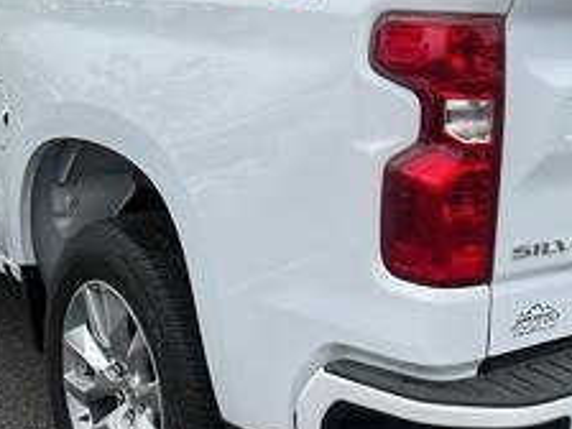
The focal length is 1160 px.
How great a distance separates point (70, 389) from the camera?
3.19 meters

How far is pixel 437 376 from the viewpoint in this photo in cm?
211

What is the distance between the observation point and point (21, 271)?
3529 millimetres

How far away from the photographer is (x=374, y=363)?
7.17 ft

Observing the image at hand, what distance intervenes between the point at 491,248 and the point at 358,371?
1.13 ft

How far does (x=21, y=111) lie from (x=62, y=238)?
1.35 ft

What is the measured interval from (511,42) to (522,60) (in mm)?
38

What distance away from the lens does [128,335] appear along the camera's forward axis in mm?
2958

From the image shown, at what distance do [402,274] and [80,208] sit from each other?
153 cm

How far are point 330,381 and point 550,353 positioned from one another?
436mm

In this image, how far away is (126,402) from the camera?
3014 millimetres

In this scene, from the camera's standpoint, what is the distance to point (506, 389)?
83.0 inches

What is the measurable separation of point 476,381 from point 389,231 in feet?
1.06

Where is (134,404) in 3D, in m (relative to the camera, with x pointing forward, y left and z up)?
(2.96, 0.37, -0.47)

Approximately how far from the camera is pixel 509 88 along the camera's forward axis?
2053 mm

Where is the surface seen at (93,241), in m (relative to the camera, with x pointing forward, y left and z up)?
(2.94, 0.47, -0.07)

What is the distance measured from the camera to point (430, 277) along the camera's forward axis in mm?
2086

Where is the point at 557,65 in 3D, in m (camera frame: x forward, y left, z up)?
(2.11, -0.50, 0.28)
